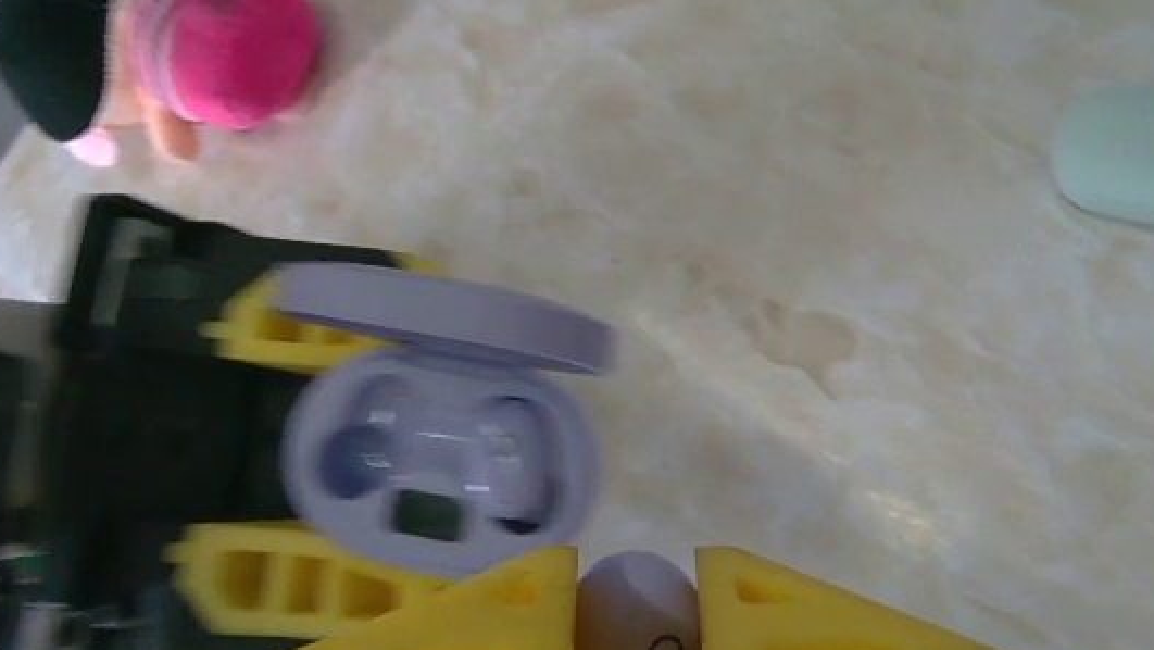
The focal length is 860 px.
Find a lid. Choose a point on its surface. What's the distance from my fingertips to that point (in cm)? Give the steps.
Where the fingertips would meet: at (634, 593), depth ≈ 9.3 cm
Lid: at (446, 316), depth ≈ 12.8 cm
Ahead = object depth - fingertip depth = 12.8 - 9.3 = 3.5 cm
Right of the fingertips ≈ -2.8 cm
Down from the fingertips ≈ -2.8 cm
Total distance = √(ahead² + right² + down²) = √(3.5² + (-2.8)² + (-2.8)²) = 5.3 cm
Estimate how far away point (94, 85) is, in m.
0.447
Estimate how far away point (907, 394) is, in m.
0.299
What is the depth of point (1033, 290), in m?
0.293
